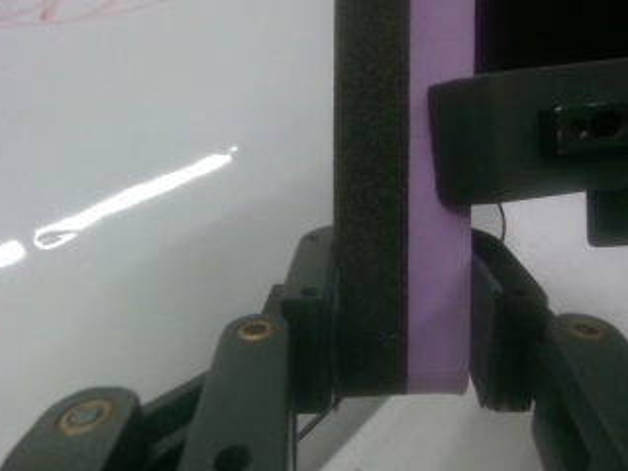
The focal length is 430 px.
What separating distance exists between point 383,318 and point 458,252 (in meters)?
0.019

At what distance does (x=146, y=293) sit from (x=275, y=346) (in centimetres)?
13.0

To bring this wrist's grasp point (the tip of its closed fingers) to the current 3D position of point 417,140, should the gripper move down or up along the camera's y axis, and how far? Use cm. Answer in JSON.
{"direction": "up", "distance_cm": 2.4}

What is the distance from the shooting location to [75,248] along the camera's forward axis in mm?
174

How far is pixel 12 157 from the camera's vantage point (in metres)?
0.173

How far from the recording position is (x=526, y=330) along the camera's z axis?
0.222 ft

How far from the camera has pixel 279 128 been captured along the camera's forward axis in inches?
9.11

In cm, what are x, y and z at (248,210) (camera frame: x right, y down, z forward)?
(-3.1, -1.2, 21.0)

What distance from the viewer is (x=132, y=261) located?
0.595ft

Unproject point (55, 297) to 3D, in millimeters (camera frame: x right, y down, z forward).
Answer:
(-95, 23, 167)

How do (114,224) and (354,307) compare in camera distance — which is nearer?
(354,307)

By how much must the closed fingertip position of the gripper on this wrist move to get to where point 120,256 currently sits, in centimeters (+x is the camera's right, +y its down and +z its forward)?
(-9.8, 0.1, 6.8)

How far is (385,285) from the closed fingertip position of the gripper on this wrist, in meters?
0.033

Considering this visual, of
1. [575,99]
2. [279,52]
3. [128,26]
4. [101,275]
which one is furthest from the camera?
[279,52]

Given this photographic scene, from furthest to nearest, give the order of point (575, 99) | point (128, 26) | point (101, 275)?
point (128, 26) → point (101, 275) → point (575, 99)

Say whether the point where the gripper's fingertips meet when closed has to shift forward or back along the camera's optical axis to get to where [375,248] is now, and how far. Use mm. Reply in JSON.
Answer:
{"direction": "back", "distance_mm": 34}

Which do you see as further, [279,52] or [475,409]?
[279,52]

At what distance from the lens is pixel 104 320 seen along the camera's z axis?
0.172 meters

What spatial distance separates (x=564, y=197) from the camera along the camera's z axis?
0.385 meters

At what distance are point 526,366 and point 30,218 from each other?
0.580 feet

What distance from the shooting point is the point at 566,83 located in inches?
2.86

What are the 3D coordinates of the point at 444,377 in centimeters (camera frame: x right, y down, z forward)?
(2.6, 2.8, 8.2)

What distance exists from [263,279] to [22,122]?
11.5 centimetres

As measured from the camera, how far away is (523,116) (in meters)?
0.074

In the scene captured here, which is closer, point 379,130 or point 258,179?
point 379,130

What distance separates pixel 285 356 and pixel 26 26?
198mm
